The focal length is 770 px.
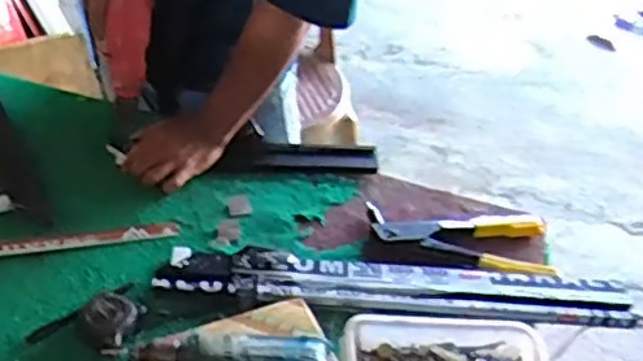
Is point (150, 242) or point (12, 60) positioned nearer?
point (150, 242)

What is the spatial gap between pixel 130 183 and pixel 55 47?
59.2 centimetres

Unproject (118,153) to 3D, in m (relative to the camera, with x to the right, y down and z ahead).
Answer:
(-0.301, -0.040, 1.133)

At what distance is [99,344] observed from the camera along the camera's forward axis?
2.815ft

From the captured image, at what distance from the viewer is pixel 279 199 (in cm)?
111.2

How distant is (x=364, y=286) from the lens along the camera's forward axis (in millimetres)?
968

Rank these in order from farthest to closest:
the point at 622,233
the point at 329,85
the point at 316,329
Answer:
the point at 622,233 > the point at 329,85 > the point at 316,329

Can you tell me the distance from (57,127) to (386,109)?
1.47 meters

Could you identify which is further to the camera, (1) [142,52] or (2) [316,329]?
(1) [142,52]

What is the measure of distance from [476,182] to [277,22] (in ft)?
5.04

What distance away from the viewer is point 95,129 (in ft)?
3.86

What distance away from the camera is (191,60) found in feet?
3.63

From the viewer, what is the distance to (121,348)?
0.84 m

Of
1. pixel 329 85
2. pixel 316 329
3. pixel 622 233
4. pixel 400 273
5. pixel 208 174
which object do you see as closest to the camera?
pixel 316 329

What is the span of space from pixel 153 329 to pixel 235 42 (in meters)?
0.40

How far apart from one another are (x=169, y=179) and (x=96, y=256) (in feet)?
0.54

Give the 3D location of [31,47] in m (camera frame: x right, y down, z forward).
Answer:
(-0.577, -0.265, 1.522)

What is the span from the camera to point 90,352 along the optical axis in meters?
0.86

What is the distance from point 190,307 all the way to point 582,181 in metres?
1.84

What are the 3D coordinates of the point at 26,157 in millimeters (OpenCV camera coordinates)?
(-428, -33, 1097)

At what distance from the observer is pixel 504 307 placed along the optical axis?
96.6cm

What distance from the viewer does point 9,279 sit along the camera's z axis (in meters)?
0.93

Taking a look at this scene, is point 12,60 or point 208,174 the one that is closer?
point 208,174
